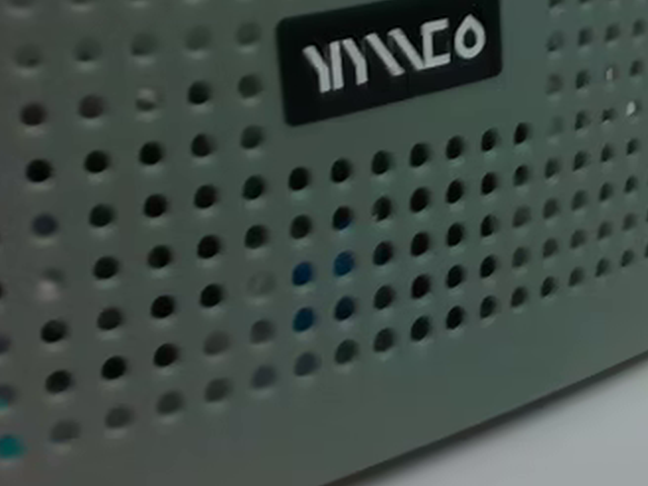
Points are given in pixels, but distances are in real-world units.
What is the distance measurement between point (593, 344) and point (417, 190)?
8.1 cm

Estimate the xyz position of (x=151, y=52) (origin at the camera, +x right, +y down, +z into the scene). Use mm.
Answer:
(-31, -35, 221)

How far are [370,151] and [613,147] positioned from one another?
0.257 feet

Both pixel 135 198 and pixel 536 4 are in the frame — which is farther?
pixel 536 4

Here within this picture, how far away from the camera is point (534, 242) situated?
288 mm

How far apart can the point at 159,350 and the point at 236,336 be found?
1.6 centimetres

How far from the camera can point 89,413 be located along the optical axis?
0.236 meters

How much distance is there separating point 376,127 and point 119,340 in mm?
67

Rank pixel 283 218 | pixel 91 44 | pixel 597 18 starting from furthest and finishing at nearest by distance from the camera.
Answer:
pixel 597 18, pixel 283 218, pixel 91 44

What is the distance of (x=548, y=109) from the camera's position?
279 mm

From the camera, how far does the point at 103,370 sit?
237 millimetres

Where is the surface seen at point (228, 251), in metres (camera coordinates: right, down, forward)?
(-0.019, 0.002, 0.240)

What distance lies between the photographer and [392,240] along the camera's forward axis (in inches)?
10.29

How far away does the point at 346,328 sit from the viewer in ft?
0.857

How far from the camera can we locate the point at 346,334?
0.261m

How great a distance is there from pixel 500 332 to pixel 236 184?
8.6 centimetres

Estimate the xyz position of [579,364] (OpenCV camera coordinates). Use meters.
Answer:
(0.067, 0.032, 0.314)

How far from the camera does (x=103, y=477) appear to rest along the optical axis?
24.2 cm

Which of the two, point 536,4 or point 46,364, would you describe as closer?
point 46,364

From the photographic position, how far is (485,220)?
0.281 metres

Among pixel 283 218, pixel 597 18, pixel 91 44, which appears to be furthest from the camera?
pixel 597 18

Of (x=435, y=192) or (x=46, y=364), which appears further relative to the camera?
(x=435, y=192)
